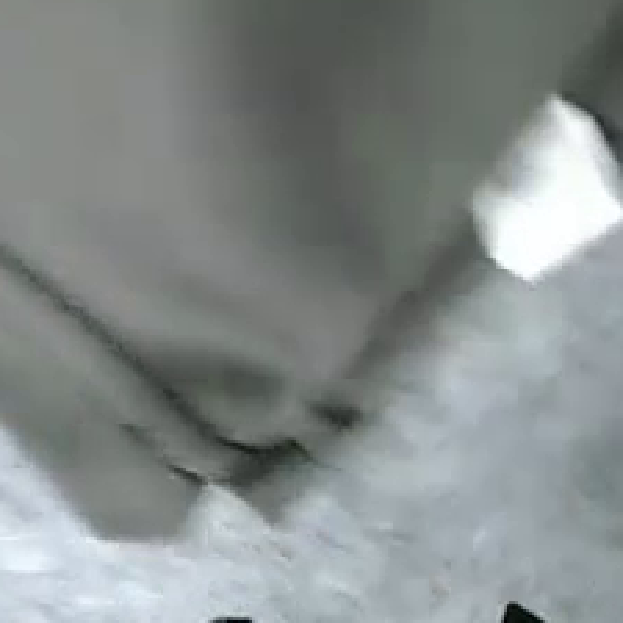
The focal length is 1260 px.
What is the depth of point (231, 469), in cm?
19.0
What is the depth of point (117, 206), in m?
0.17
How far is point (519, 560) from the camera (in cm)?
19.7
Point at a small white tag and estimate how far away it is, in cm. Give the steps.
Location: (552, 197)
Opposite edges: (506, 266), (603, 138)
Span in the image = √((603 - 506)² + (266 - 138)²) = 161 px
Actual span ≈ 2.0 cm
Depth = focal length × actual span / span in the image = 1260 × 2.0 / 161 = 15.7 cm
